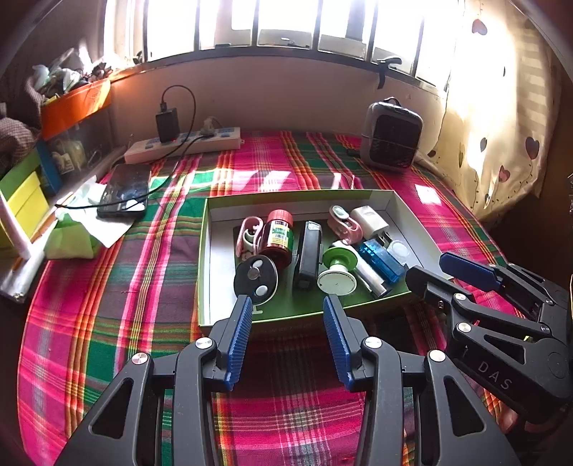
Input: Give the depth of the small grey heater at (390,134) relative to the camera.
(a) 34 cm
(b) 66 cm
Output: (a) 34 cm
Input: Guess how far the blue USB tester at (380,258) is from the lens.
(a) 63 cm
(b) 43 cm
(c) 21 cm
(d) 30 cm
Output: (c) 21 cm
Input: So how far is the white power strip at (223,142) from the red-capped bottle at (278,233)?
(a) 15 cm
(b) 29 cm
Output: (b) 29 cm
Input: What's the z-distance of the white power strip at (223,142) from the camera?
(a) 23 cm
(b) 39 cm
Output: (b) 39 cm
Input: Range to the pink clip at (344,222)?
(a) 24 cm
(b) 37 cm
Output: (a) 24 cm
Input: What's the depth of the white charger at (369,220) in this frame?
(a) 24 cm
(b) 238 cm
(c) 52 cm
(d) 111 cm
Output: (a) 24 cm
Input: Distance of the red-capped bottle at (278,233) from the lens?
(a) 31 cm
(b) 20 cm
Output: (b) 20 cm
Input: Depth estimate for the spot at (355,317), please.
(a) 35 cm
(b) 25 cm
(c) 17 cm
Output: (c) 17 cm
